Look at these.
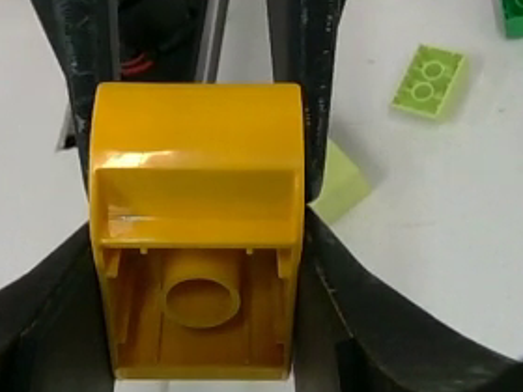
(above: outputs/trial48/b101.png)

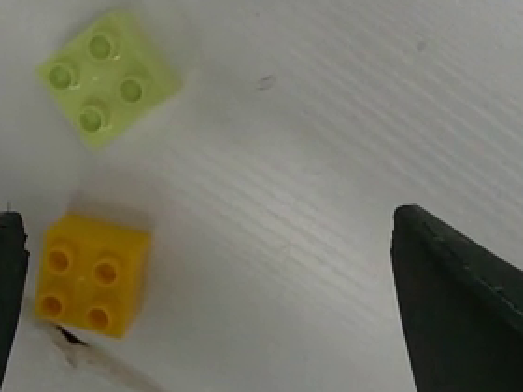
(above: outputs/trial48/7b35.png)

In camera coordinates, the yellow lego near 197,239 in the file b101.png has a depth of 115 millimetres.
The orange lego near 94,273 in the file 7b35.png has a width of 36 millimetres.
